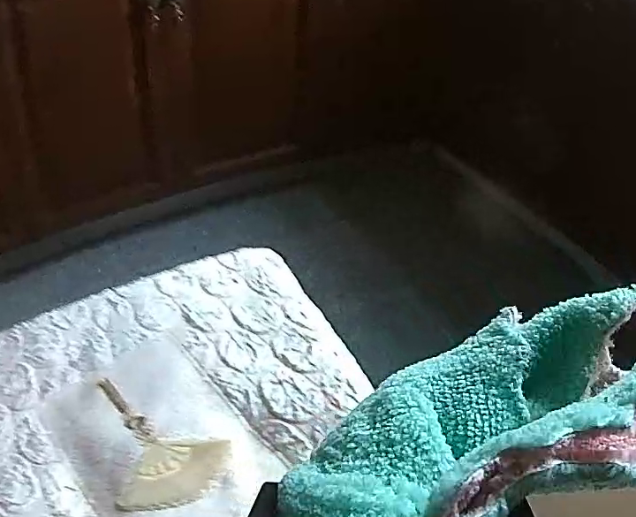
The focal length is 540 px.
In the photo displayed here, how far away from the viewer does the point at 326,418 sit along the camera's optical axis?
11.45 inches

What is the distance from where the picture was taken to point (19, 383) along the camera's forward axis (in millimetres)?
317

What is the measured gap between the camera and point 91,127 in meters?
1.17

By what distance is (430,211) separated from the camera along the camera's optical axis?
148.4 cm

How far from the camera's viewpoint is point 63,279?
1240mm

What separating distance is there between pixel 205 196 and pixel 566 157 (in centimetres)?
93.2

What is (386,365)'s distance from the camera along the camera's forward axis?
3.428 feet

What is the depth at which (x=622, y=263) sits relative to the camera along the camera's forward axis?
1.17 m

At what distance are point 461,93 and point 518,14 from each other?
33.0 centimetres

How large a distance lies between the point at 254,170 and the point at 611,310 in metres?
1.41

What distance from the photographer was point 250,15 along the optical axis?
121.3cm

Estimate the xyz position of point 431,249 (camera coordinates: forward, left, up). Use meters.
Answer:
(1.347, -0.281, 0.025)

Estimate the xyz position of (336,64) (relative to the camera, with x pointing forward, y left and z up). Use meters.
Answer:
(1.405, -0.038, 0.526)

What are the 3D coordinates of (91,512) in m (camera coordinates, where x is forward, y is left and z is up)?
(0.248, 0.124, -0.126)

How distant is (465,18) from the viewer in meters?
1.39

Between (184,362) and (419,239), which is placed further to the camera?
(419,239)

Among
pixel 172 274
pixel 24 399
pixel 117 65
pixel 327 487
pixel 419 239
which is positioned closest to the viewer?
pixel 327 487

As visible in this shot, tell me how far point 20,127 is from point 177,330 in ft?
3.27

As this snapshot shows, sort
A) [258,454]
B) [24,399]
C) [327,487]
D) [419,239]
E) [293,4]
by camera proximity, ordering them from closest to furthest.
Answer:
1. [327,487]
2. [258,454]
3. [24,399]
4. [293,4]
5. [419,239]

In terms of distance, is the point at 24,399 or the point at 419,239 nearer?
the point at 24,399

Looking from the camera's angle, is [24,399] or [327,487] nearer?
[327,487]

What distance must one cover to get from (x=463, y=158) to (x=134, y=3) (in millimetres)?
1027

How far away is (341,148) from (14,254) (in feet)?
3.08
